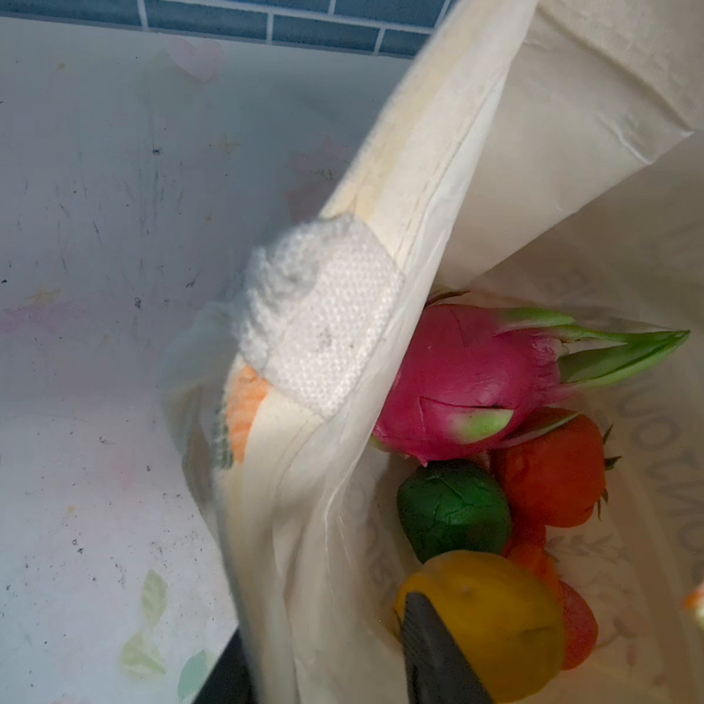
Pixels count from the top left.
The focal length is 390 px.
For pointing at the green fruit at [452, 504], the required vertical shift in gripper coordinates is down.
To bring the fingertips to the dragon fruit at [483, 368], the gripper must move 2.7 inches right, 0.4 inches up and 4.1 inches forward.
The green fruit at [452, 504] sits 5.0 inches from the gripper's fingertips.
